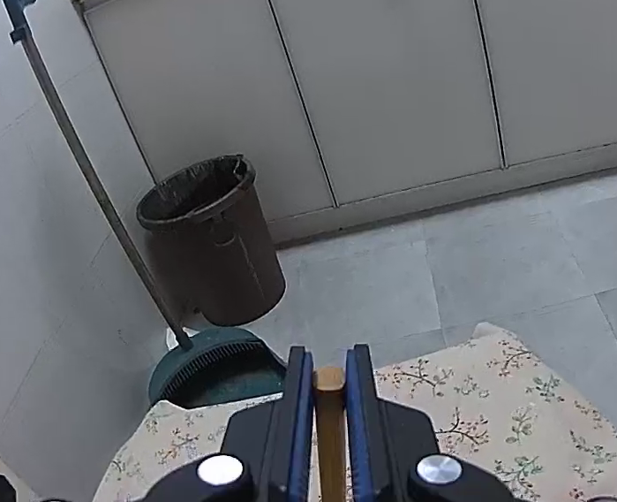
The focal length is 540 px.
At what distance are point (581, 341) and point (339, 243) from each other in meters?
0.643

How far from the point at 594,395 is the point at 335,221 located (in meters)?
0.744

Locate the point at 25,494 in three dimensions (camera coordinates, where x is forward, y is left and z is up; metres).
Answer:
(0.520, 0.327, -0.281)

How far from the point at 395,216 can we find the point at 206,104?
51.9 centimetres

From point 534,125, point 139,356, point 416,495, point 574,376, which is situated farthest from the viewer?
point 534,125

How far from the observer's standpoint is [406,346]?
38.80 inches

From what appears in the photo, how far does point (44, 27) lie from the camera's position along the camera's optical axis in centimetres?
91.6

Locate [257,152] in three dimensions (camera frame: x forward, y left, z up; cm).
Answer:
(121.9, 11.7, 22.3)

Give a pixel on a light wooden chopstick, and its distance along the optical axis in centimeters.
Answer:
(332, 496), 13.1 centimeters

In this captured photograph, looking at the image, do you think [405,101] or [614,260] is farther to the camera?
[405,101]

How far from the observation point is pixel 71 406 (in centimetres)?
81.2

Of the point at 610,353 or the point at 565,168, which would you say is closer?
the point at 610,353

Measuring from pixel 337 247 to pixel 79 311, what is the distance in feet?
2.113

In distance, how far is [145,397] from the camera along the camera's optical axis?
1035 millimetres

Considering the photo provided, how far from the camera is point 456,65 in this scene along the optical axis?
1.069 m

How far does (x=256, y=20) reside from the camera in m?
1.042

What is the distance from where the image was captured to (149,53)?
1.094m

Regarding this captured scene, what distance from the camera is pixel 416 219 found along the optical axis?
1309 millimetres
